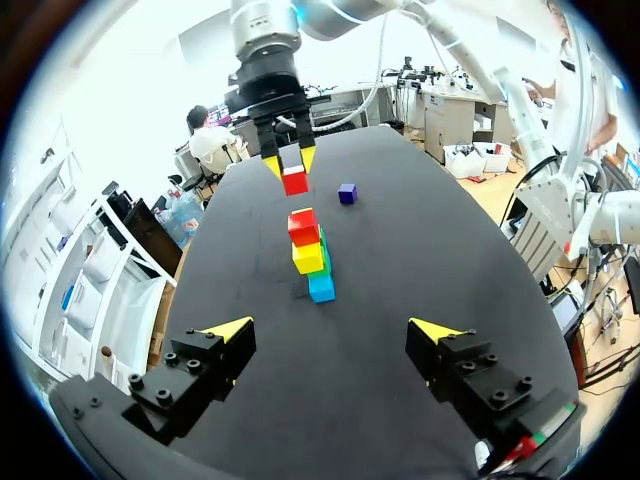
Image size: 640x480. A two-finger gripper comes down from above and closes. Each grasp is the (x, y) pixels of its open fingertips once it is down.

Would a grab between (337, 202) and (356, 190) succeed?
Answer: Yes

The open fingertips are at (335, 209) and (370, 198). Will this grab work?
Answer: No

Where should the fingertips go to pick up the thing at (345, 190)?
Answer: [[337, 196], [360, 198]]

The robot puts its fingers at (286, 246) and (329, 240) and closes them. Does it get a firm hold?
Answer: Yes

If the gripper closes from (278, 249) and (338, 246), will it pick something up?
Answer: Yes

